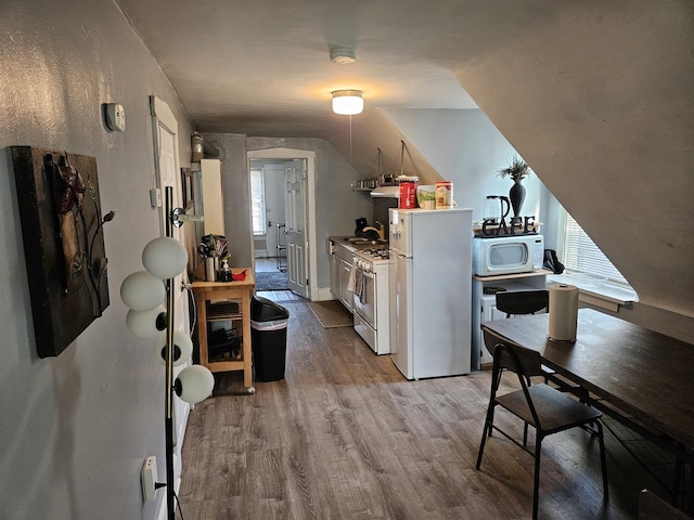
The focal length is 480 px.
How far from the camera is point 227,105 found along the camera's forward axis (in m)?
3.89

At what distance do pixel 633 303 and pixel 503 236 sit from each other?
1.08 metres

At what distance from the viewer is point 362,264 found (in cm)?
461

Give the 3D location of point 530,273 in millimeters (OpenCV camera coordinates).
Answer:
(1539, 114, 3990)

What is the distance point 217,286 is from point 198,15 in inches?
78.8

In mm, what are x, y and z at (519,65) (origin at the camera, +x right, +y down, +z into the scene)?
(813, -915, 2240)

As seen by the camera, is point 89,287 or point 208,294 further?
point 208,294

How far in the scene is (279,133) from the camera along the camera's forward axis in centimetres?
584

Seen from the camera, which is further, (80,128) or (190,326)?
(190,326)

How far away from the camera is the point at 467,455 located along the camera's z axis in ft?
9.01

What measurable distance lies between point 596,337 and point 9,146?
258 centimetres

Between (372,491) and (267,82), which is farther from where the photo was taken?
(267,82)

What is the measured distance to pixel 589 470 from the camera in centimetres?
258

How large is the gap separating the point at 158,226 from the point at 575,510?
95.5 inches

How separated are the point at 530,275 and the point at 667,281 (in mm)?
1348

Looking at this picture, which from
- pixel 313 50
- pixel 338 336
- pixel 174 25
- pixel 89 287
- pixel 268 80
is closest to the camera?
pixel 89 287

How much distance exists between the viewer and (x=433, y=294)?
3789 millimetres

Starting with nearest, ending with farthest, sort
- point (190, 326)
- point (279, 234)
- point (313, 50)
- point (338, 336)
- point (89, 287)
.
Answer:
1. point (89, 287)
2. point (313, 50)
3. point (190, 326)
4. point (338, 336)
5. point (279, 234)

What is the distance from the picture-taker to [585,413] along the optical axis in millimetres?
2326

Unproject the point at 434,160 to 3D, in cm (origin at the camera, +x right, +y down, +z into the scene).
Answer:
(77, -88, 422)

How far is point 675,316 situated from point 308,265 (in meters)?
4.44

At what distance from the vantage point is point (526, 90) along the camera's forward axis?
235 centimetres

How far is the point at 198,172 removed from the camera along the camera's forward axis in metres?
4.37
